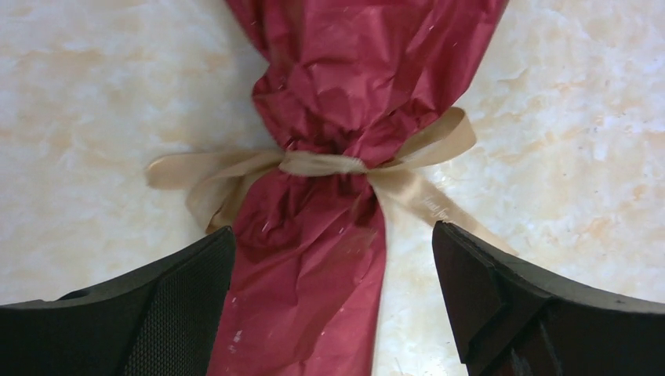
With pixel x increasing to the right, is the tan ribbon at column 223, row 172's x-coordinate minus the image centre's x negative or positive?

negative

Which direction in the picture, right or left, would the tan ribbon at column 223, row 172 travel if it were pushed directly toward the gripper?

right

